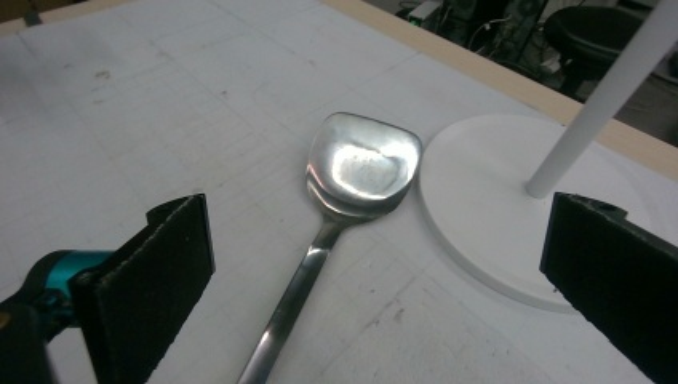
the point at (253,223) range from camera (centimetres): 29
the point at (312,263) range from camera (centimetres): 26
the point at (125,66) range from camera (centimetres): 43
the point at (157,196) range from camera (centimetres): 30
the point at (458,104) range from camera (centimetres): 40
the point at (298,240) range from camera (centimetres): 28
